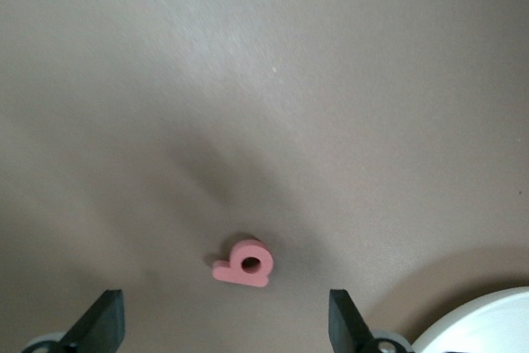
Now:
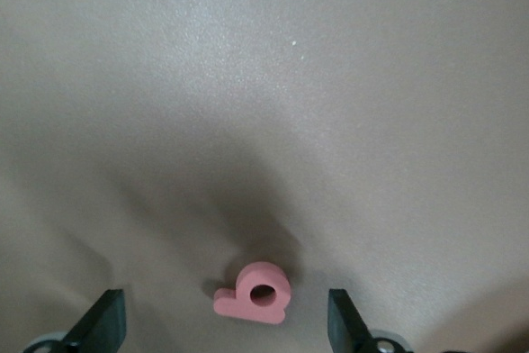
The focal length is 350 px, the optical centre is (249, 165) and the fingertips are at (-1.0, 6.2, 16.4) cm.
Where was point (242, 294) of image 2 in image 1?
[234, 264]
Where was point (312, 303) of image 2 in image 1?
[290, 271]
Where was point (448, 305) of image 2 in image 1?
[398, 273]
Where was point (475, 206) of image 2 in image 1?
[419, 195]
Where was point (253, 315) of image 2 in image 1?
[243, 280]
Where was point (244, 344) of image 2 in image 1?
[236, 303]
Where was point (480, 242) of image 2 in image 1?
[423, 224]
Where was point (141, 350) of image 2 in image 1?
[153, 309]
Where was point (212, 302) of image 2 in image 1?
[211, 269]
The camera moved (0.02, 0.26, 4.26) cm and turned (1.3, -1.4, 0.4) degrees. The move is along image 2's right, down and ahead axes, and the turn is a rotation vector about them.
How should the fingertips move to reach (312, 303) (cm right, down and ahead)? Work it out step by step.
Same point in image 1: (290, 271)
Lens distortion: small
With the camera's turn undone = (290, 271) rotated by (-1.3, 1.4, -0.4) degrees = (300, 280)
Disparity in y = 280 − 303 = -23 px
Pixels from centre = 280 − 165 = 115 px
Depth = (focal length × move down − pixels from centre × move ahead) ÷ disparity = (350 × 0.26 − 115 × 4.26) ÷ (-23) = (91 − 489.9) ÷ (-23) = -398.9 ÷ (-23) = 17.3 cm
Right of the camera = (x − centre x) × depth ÷ focal length = (312 − 249) × 17.3 ÷ 350 = 3.1 cm
Down from the camera = (y − centre y) × depth ÷ focal length = (303 − 165) × 17.3 ÷ 350 = 6.8 cm
From the fingertips = (right, down, depth) − fingertips = (3.1, 6.8, 17.3) − (-1.0, 6.2, 16.4) = (4.1, 0.6, 0.9) cm
Between the fingers? maybe
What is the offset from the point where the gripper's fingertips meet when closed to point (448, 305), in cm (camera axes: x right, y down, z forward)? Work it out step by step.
Same point in image 1: (398, 273)
Lens distortion: small
With the camera's turn undone = (398, 273) rotated by (-1.3, 1.4, -0.4) degrees = (410, 282)
Disparity in x = 410 − 448 = -38 px
Pixels from centre = 410 − 249 = 161 px
Depth = (focal length × move right − pixels from centre × move ahead) ÷ disparity = (350 × 0.02 − 161 × 4.26) ÷ (-38) = (7 − 685.86) ÷ (-38) = -678.86 ÷ (-38) = 17.9 cm
Right of the camera ≈ 10.3 cm
Down from the camera ≈ 7.3 cm
From the fingertips = (right, down, depth) − fingertips = (10.3, 7.3, 17.9) − (-1.0, 6.2, 16.4) = (11.3, 1.1, 1.5) cm
Between the fingers? no
